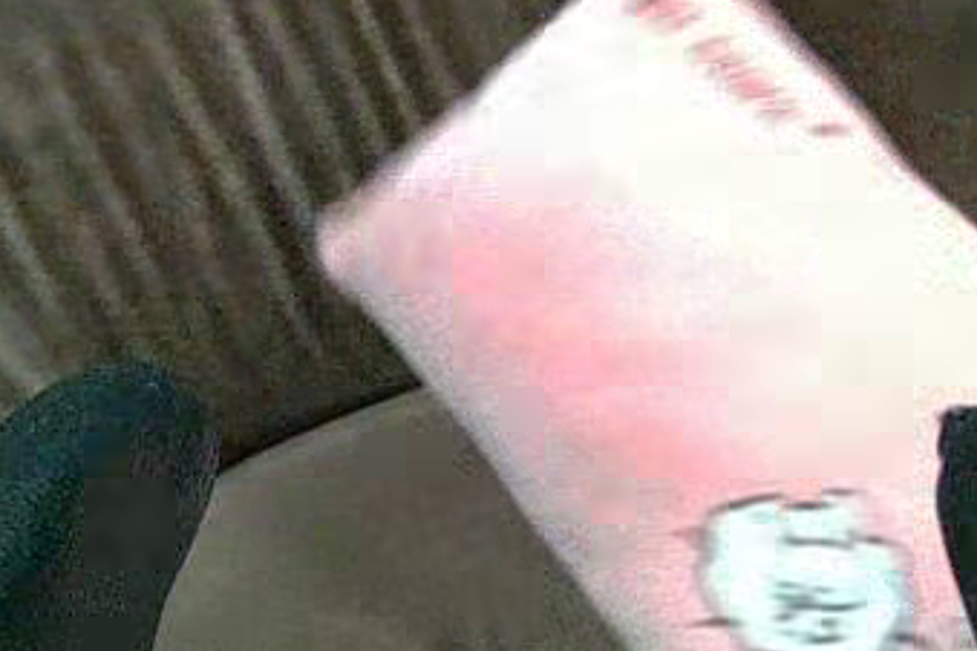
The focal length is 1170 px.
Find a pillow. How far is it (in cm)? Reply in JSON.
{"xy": [739, 312], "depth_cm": 52.1}
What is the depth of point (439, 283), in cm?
58.9
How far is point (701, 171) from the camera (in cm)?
54.2
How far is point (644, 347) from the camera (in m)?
0.532
